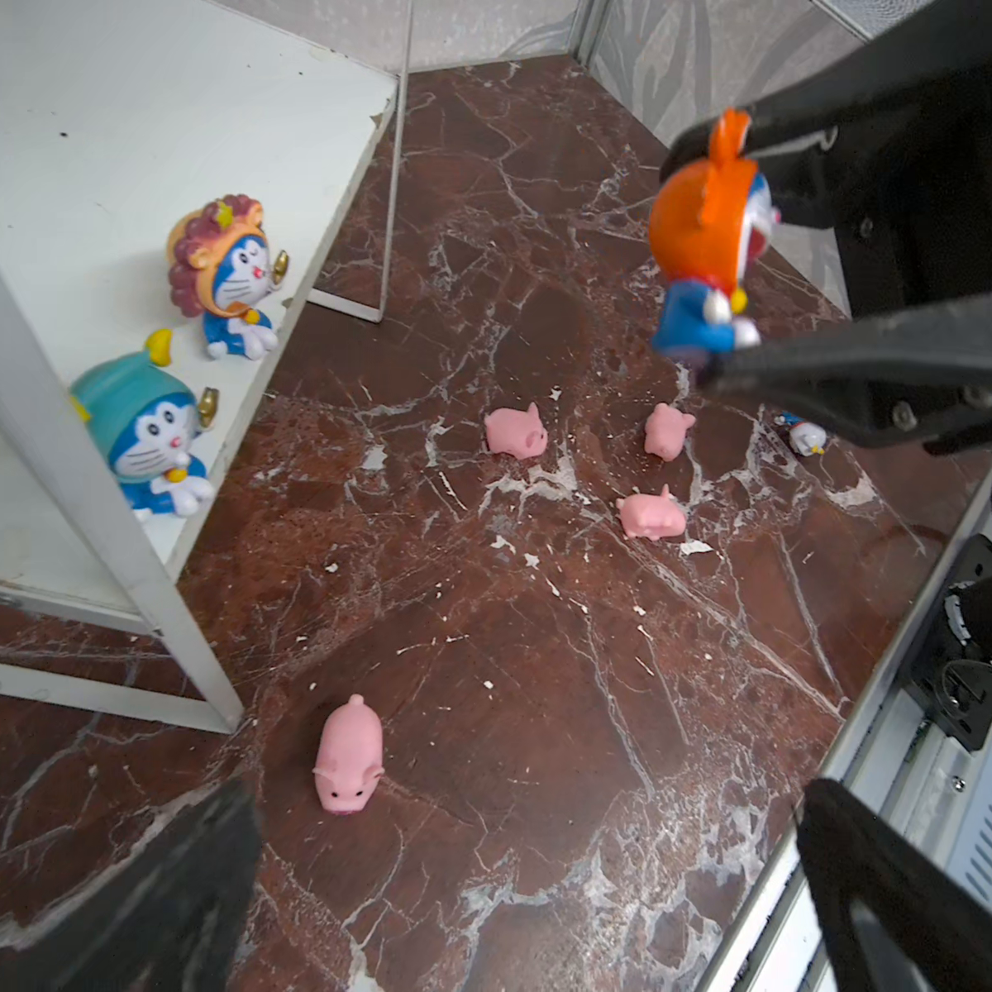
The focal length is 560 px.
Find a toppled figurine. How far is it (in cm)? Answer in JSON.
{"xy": [513, 428], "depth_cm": 39.7}
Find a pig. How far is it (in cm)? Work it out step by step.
Location: (348, 770)
Edge pixels: (317, 754), (381, 754)
Apparent size = 381 − 317 = 64 px
Actual size ≈ 3.0 cm
Depth = focal length × actual size ÷ apparent size = 560 × 3.0 ÷ 64 = 26.2 cm
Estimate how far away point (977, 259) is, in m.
0.145
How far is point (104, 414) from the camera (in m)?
0.129
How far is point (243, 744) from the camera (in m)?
0.282
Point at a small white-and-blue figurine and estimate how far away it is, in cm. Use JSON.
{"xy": [139, 407], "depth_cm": 13.3}
